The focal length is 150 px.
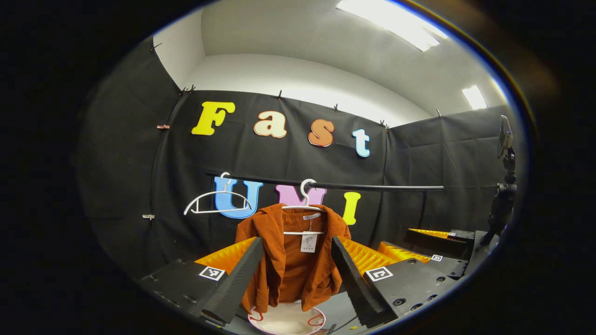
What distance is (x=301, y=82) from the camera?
5.254 feet

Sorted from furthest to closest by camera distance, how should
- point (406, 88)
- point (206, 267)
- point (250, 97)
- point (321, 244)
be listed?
point (406, 88)
point (250, 97)
point (321, 244)
point (206, 267)

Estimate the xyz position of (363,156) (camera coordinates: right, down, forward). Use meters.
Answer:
(0.516, -0.124, 1.085)

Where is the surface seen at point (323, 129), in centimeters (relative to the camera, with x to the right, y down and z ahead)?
(19.4, -35.2, 107.6)

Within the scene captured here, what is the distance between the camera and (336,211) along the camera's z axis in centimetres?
97.6

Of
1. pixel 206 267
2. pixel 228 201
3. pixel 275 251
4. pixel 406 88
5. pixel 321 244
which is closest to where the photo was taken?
pixel 206 267

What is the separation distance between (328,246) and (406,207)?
2.600 ft

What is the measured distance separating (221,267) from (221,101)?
1.24 meters

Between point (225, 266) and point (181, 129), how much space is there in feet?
3.85

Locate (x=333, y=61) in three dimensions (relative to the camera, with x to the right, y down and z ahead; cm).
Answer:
(55.2, -191.8, 168.1)

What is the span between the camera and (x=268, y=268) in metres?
0.33

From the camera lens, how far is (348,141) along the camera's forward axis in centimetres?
109.8

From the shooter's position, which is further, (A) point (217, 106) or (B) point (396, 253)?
(A) point (217, 106)

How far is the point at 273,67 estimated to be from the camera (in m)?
1.58

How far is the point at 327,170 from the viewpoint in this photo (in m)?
1.02

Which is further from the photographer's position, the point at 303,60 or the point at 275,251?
the point at 303,60

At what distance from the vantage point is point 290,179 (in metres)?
0.95

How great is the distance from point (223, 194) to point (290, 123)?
28.65 inches

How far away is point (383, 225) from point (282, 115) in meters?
1.23

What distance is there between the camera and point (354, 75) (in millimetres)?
1808

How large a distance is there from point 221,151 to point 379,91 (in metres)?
2.35

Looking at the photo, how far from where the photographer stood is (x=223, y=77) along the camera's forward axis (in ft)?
4.53

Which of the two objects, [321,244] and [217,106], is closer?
[321,244]
